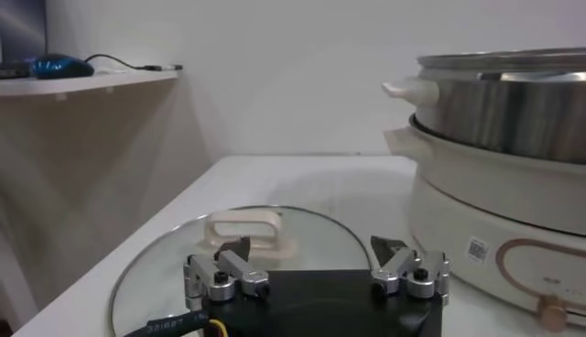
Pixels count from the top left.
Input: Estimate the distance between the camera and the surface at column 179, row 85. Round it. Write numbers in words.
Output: seventy-two centimetres
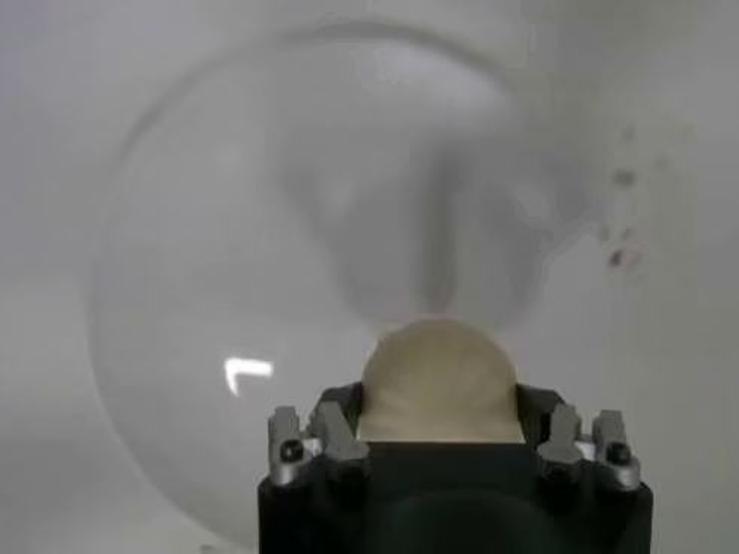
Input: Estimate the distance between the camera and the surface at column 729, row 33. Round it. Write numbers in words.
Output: thirty-two centimetres
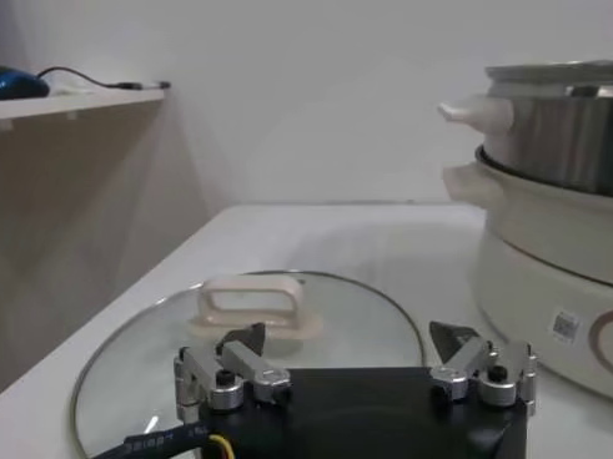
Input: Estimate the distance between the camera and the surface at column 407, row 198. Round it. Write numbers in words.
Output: seventy-two centimetres
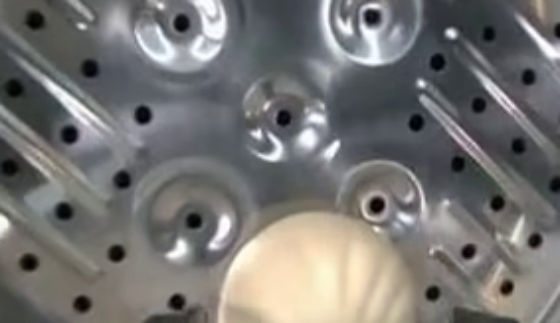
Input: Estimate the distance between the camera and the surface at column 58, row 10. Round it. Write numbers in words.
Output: twenty-three centimetres
